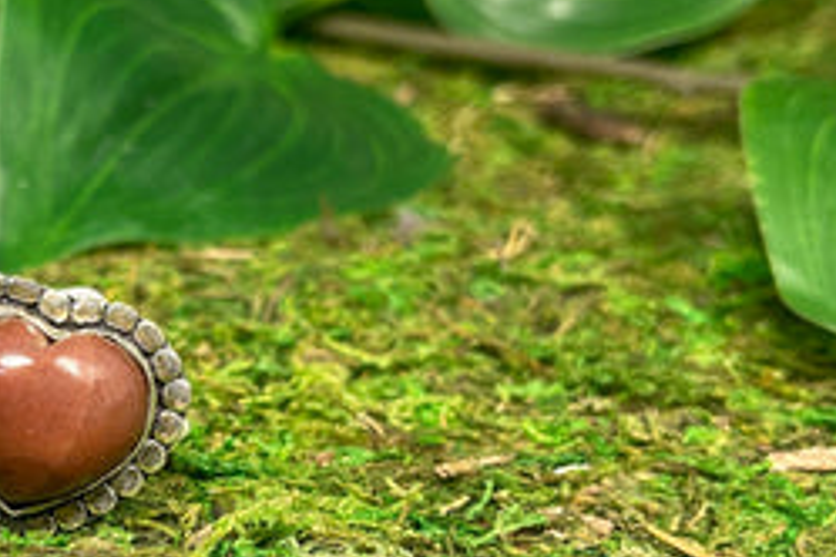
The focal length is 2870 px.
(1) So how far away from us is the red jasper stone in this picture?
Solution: About 188 millimetres
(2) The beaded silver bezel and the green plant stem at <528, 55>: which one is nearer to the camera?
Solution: The beaded silver bezel
